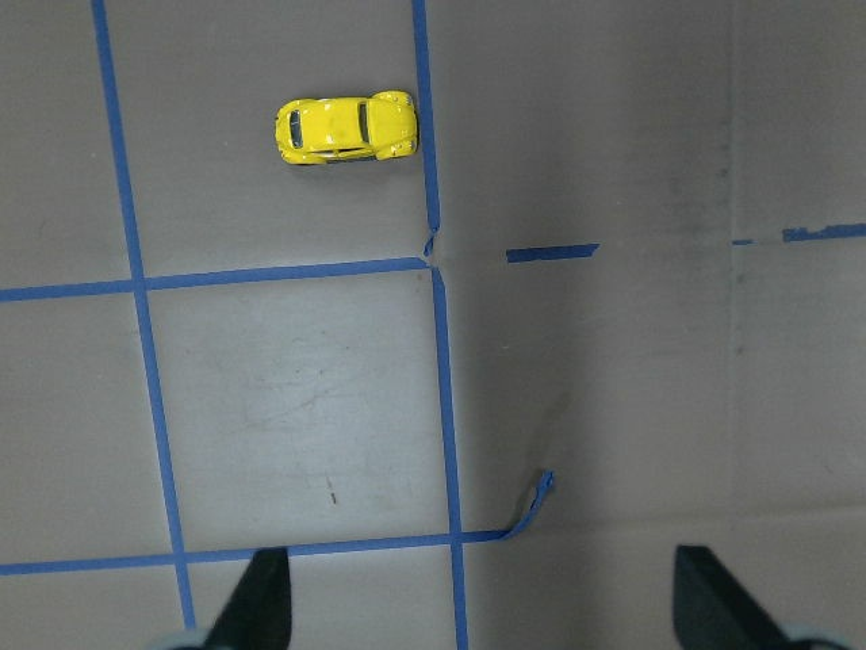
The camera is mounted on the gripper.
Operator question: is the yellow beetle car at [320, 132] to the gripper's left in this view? Yes.
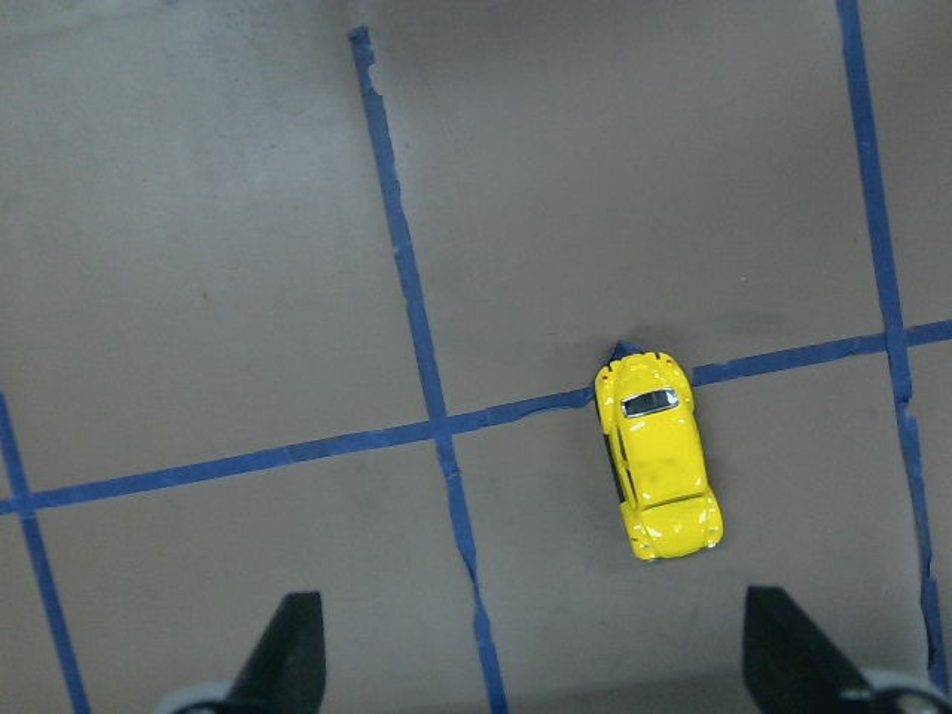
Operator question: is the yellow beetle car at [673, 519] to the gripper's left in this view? No.
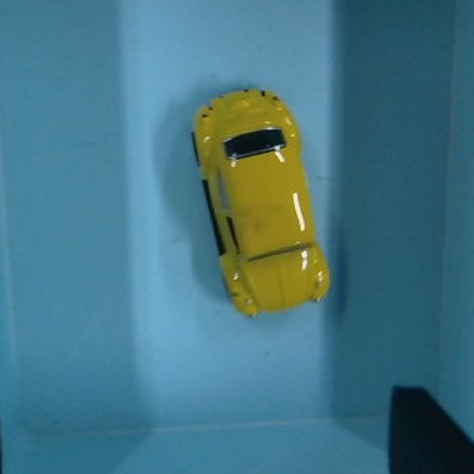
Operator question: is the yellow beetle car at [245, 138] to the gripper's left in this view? No.
